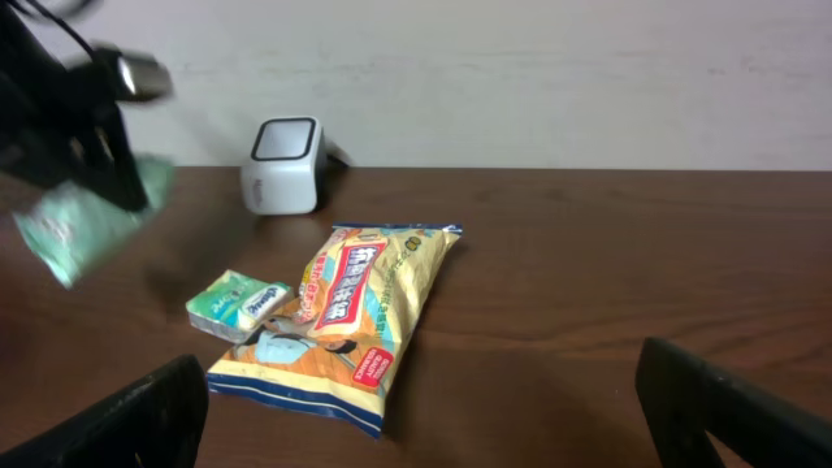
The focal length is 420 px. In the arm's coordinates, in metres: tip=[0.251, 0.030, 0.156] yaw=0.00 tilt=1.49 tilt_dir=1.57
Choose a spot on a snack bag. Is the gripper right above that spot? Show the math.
Snack bag: at (313, 364)
Where the gripper would land: below the image
Gap right in the image ≈ -0.064 m
Gap up in the image ≈ 0.117 m
Image right, in the arm's axes = (cos(yaw), sin(yaw)) = (cos(0.00), sin(0.00)) = (1.000, 0.000)
Image up, in the arm's axes = (-sin(yaw), cos(yaw)) = (0.000, 1.000)
Move = gap right × image right + gap up × image up = -0.064 × (1.000, 0.000) + 0.117 × (0.000, 1.000) = (-0.064, 0.117) m
New position = tip + move = (0.251, 0.030) + (-0.064, 0.117) = (0.187, 0.147) m
Distance to move = √((-0.064)² + 0.117²) = 0.133 m
Lined up (within 0.02 m)? 0.133 ≥ 0.02, so no
